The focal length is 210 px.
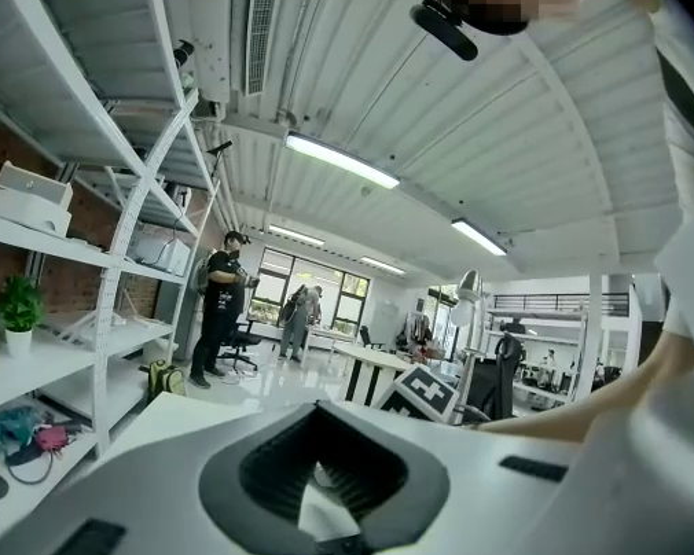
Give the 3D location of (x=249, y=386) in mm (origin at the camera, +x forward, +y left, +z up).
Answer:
(1920, 1055, -1202)

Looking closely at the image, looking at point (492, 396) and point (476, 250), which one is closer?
point (492, 396)

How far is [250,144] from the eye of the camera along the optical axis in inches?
86.43

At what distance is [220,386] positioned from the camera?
1.676 metres

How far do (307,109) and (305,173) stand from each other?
1.024 m

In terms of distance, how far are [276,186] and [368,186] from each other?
4.677 feet

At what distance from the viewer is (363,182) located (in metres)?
2.697

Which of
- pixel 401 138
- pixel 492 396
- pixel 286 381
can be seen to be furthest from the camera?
pixel 286 381

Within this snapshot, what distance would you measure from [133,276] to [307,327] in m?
2.780

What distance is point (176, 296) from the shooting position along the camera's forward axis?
75.16 inches

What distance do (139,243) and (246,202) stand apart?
268.6cm

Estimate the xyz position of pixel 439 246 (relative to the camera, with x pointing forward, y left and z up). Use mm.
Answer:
(3987, -1799, 620)

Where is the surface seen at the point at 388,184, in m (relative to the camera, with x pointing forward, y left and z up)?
(2.129, -0.444, 0.974)

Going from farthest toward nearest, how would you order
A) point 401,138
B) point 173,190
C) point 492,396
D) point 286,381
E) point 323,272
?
point 323,272, point 286,381, point 401,138, point 492,396, point 173,190

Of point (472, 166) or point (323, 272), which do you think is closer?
point (472, 166)

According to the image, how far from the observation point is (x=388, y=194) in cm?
285.9

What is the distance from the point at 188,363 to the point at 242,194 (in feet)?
9.669

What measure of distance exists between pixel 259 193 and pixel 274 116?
1.732 metres

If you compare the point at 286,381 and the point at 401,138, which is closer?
the point at 401,138

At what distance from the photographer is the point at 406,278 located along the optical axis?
5.097 meters

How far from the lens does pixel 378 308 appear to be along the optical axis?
4.903 m

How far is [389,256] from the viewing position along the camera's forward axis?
4.496 metres

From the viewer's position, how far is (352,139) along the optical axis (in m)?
2.042
